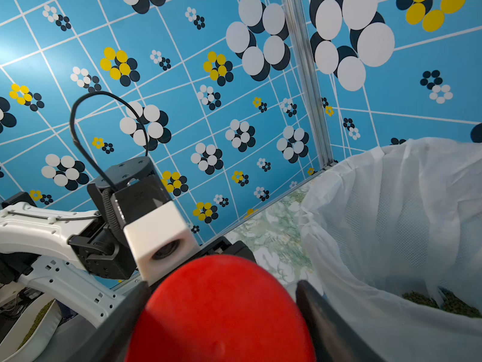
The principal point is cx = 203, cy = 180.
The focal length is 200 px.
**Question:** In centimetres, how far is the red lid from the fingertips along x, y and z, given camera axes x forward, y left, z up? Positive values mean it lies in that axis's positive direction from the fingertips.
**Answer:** (-2.4, -0.1, 0.6)

